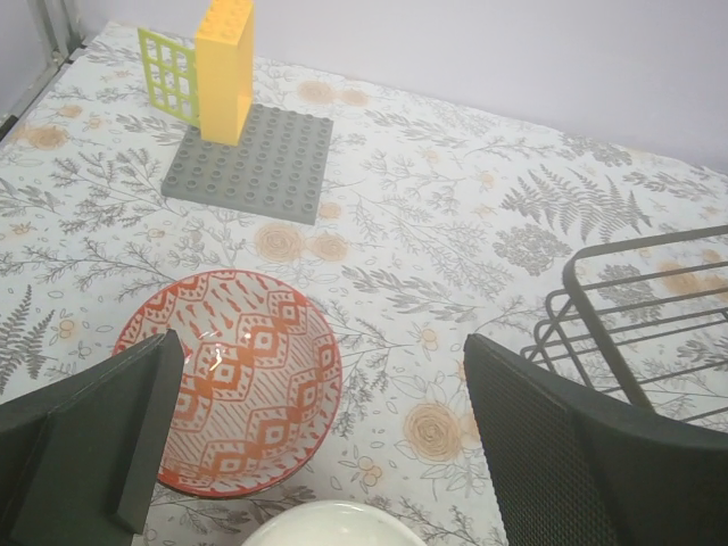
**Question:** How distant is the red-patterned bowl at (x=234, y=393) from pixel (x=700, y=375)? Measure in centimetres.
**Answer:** 36.0

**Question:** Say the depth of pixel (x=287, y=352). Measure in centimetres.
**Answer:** 29.1

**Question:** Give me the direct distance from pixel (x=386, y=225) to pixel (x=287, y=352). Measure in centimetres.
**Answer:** 16.9

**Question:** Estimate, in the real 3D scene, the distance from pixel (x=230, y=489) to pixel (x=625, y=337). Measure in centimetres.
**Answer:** 33.3

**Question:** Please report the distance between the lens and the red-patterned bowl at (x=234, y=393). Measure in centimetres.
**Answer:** 28.4

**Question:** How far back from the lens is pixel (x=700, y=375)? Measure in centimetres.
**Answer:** 40.1

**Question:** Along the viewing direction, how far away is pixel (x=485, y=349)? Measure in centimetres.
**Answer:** 13.2

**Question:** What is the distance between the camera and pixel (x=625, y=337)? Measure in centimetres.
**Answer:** 40.7

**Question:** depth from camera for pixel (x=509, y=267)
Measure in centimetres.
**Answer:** 42.3

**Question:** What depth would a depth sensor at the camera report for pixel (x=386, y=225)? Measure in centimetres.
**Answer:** 42.0

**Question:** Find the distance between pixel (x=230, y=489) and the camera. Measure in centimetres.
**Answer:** 21.8

